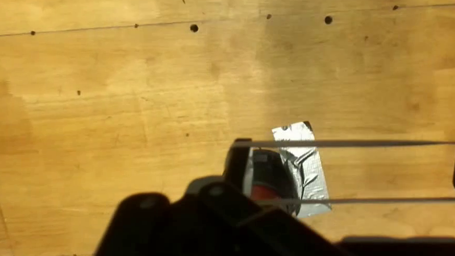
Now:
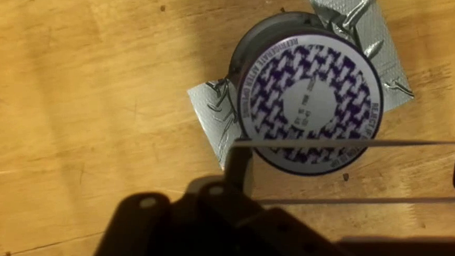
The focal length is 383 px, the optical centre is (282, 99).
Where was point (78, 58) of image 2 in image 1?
[132, 154]
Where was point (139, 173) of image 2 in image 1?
hidden
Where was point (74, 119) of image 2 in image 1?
[125, 187]
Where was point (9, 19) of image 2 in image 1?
[94, 125]
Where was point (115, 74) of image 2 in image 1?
[153, 167]
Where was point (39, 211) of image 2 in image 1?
[96, 235]
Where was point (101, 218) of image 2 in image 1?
hidden
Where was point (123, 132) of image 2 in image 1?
hidden
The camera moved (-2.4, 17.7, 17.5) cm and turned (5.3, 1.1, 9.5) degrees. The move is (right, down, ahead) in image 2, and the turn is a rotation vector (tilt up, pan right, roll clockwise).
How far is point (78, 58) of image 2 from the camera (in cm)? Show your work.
Same point in image 1: (132, 154)
Lens distortion: small
With the camera's turn undone = (132, 154) rotated by (-5.3, -1.1, -9.5) degrees = (135, 217)
Disparity in y = 217 − 58 = 159 px
Pixels from centre = 217 − 99 = 118 px
Depth = (focal length × move down − pixels from centre × move ahead) ÷ disparity = (383 × 17.7 − 118 × 17.5) ÷ 159 = (6779.1 − 2065) ÷ 159 = 4714.1 ÷ 159 = 29.6 cm
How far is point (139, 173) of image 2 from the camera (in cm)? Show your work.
Same point in image 1: hidden, so can't triangulate
Estimated depth ≈ 31.2 cm
